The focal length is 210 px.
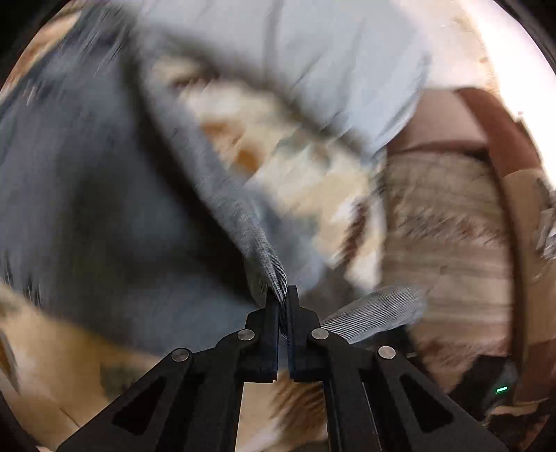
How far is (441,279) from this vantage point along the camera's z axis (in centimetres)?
29.1

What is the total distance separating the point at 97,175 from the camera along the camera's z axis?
131mm

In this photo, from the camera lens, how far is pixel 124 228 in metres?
0.14

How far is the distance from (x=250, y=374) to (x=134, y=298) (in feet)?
0.41

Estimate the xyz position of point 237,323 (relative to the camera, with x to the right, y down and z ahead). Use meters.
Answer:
(-0.036, 0.078, 0.177)

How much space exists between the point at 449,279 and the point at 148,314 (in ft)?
1.40

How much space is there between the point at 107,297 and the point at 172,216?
3.51 inches

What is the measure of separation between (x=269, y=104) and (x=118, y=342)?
32.6 centimetres

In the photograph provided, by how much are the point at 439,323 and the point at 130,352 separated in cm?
41.1

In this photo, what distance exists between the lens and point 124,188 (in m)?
0.14

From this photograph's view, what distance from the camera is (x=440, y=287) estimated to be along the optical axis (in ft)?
0.94

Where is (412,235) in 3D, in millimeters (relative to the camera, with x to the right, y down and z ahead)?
(259, 0, 358)

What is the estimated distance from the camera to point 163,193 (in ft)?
0.54

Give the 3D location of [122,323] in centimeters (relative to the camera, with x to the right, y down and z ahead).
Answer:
(-12.1, 6.9, 12.5)

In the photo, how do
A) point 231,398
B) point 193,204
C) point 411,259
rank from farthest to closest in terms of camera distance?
point 411,259
point 193,204
point 231,398

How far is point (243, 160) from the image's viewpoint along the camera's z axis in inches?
8.72

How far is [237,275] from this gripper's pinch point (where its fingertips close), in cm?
6.8

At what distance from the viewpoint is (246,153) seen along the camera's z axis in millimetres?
226

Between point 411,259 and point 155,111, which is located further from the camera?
point 411,259

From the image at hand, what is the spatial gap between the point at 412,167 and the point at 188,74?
0.48 m

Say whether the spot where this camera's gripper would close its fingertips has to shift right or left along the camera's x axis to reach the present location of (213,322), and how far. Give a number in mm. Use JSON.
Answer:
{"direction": "left", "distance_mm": 54}

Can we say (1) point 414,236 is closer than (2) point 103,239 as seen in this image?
No

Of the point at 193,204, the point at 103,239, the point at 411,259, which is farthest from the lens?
the point at 411,259

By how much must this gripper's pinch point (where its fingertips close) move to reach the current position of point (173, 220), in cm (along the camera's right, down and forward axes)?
(-8.7, -4.7, 3.6)

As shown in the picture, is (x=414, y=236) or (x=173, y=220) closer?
(x=173, y=220)

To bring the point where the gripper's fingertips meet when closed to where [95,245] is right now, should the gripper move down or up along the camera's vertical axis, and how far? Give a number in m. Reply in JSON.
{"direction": "up", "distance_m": 0.027}

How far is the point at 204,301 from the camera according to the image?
167 mm
